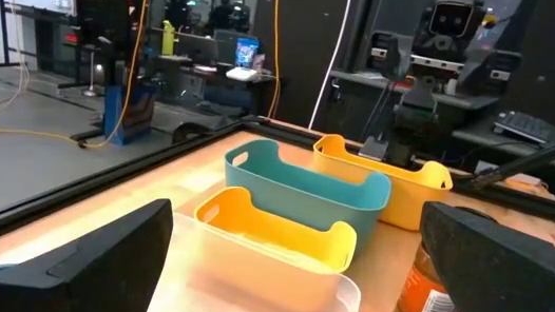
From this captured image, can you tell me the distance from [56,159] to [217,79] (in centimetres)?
130.5

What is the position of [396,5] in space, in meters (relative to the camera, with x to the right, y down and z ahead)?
(0.536, -0.682, 1.579)

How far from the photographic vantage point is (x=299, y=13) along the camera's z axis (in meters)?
2.443

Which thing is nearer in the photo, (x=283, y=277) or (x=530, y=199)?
(x=283, y=277)

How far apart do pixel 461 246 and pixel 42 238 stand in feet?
1.284

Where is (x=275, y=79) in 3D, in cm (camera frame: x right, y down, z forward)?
(-1.7, -55.7, 250.0)

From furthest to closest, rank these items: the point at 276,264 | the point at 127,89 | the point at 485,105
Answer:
the point at 127,89, the point at 485,105, the point at 276,264

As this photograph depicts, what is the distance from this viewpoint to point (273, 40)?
8.439ft

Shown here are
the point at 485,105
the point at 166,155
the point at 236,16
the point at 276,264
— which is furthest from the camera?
the point at 236,16

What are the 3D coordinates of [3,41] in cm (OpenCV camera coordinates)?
(-334.3, -139.8, 392.4)

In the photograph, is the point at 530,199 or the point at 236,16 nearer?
the point at 530,199

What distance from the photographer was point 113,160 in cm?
247.4

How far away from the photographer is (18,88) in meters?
3.643

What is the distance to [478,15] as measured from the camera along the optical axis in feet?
1.430

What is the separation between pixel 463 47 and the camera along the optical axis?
1.478 ft

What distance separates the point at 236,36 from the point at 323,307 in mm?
2390

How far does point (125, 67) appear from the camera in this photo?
8.523ft

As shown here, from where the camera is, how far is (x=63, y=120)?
3032 millimetres

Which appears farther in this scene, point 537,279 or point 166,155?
point 166,155

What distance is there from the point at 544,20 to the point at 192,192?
7.067ft

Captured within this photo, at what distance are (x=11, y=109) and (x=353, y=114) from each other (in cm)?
337.0

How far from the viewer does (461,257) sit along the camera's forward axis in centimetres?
9.0

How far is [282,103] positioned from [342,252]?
2.343m
